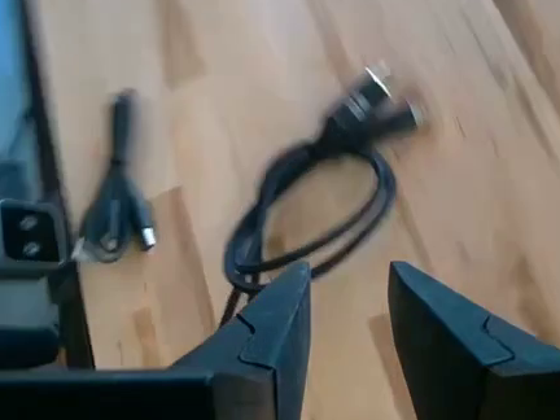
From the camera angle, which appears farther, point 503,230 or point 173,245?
point 173,245

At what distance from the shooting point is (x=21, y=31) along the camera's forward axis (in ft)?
1.253

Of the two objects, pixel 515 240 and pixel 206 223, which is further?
pixel 206 223

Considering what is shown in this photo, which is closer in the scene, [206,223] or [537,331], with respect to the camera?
[537,331]

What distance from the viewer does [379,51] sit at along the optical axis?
254 millimetres

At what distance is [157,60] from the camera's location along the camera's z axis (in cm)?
31.9

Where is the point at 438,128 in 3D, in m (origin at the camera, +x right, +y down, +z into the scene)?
(0.091, -0.046, 0.232)

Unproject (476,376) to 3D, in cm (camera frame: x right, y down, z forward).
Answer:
(2.9, 2.5, 6.0)

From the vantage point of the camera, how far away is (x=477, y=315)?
7.2cm

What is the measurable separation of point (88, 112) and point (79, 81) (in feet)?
0.101

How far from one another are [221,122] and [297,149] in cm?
6.6

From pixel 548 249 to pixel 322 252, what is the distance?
120mm

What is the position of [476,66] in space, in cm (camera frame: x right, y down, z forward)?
(11.2, -8.2, 23.0)

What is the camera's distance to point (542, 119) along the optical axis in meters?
0.212

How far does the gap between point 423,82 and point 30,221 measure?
26.7 cm

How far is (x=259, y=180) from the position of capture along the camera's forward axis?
269mm

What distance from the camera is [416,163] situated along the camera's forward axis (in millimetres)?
233

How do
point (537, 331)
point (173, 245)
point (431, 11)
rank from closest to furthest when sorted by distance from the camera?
point (537, 331), point (431, 11), point (173, 245)

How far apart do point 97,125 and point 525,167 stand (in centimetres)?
29.6

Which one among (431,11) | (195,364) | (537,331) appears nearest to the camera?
(195,364)

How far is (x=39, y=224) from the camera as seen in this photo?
29.7 centimetres

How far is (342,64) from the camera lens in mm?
261

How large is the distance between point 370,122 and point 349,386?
5.81 inches
